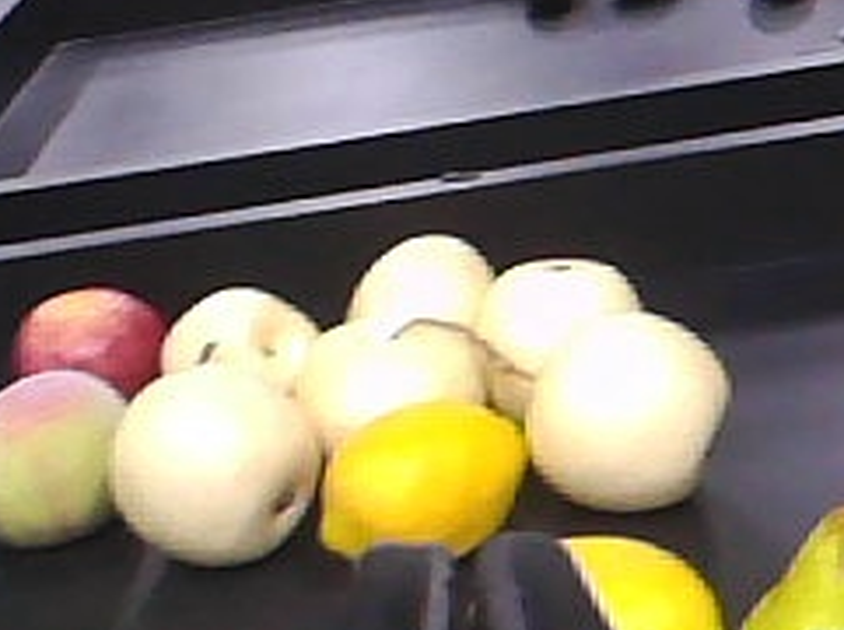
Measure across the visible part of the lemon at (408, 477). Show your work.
Actual size ≈ 8.2 cm
Edge pixels: (325, 480), (525, 473)
Size in the image = sqrt((525 - 325)^2 + (480 - 473)^2) = 200 px
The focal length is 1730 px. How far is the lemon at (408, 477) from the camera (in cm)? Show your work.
Distance from the camera = focal length * actual size / size in the image = 1730 * 8.2 / 200 = 70.9 cm
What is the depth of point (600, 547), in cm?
58.4
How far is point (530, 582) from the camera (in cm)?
11.0
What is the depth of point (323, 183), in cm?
104.4
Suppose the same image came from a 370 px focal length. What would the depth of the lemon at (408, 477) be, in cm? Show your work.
Distance from the camera = focal length * actual size / size in the image = 370 * 8.2 / 200 = 15.2 cm
